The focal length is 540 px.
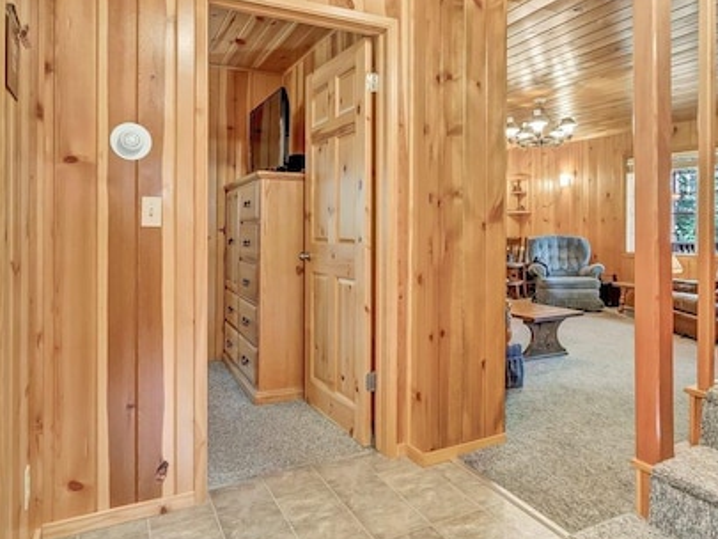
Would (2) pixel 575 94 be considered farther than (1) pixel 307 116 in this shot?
Yes

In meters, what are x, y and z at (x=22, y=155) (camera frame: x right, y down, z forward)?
(-1.00, -0.35, 1.67)

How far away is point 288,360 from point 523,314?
6.27ft

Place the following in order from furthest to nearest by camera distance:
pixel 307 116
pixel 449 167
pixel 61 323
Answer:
pixel 307 116 → pixel 449 167 → pixel 61 323

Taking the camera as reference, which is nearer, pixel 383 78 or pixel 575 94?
pixel 383 78

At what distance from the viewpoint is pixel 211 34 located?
3711 millimetres

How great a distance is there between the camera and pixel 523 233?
9.01 meters

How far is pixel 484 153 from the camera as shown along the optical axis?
256cm

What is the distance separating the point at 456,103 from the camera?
97.5 inches

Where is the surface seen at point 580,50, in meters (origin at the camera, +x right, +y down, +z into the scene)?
(1.76, -1.74, 4.07)

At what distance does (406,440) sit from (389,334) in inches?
19.7

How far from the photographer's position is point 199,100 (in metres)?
2.14

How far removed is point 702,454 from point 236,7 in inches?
92.4

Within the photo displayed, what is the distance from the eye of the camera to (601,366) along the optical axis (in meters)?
4.20

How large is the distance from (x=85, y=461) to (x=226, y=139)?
301 cm

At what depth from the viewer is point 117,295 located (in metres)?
2.09

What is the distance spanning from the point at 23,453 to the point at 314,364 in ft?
5.74

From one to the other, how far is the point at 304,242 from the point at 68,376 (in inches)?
68.3

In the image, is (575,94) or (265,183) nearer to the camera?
(265,183)

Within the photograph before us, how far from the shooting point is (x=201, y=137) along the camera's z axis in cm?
216

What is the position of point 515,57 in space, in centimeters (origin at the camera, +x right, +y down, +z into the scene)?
(132, -178, 436)

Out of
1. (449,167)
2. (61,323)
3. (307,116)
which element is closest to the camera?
(61,323)

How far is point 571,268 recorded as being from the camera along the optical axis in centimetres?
716
